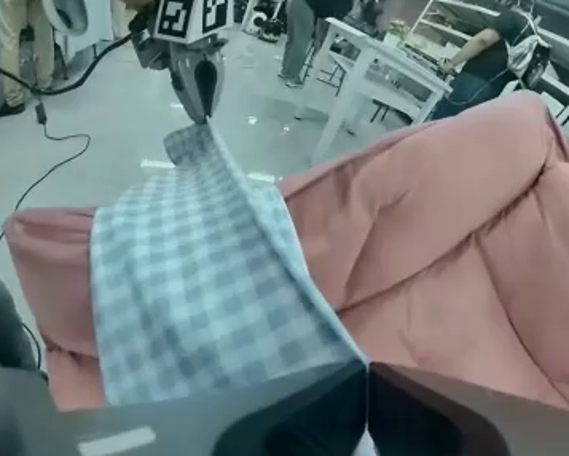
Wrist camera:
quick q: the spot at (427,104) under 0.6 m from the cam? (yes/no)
no

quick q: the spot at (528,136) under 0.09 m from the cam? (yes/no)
no

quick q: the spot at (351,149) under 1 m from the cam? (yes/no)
no

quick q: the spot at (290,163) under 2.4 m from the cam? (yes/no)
yes

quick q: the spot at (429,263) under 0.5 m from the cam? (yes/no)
yes

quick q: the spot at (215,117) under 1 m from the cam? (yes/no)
no

